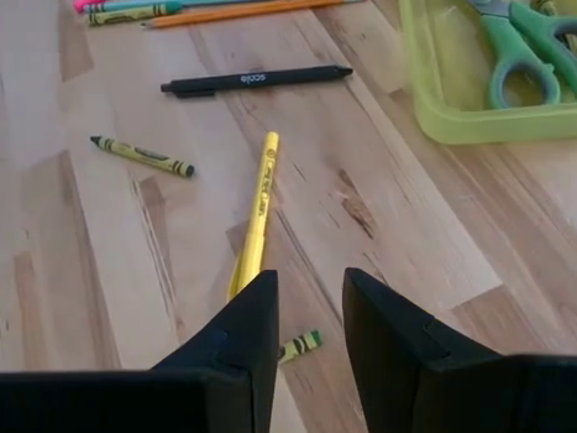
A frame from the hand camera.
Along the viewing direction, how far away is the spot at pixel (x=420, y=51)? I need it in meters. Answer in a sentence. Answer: The spot at pixel (x=420, y=51) is at a depth of 0.292 m.
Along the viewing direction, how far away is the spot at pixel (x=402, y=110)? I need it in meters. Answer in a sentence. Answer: The spot at pixel (x=402, y=110) is at a depth of 0.276 m.
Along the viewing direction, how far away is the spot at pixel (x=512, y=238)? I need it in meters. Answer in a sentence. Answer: The spot at pixel (x=512, y=238) is at a depth of 0.234 m.
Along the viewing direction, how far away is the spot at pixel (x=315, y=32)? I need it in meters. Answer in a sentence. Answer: The spot at pixel (x=315, y=32) is at a depth of 0.312 m.
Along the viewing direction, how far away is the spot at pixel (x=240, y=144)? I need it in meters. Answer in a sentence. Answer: The spot at pixel (x=240, y=144) is at a depth of 0.281 m.
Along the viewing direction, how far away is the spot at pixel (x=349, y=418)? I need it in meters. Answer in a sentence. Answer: The spot at pixel (x=349, y=418) is at a depth of 0.208 m.
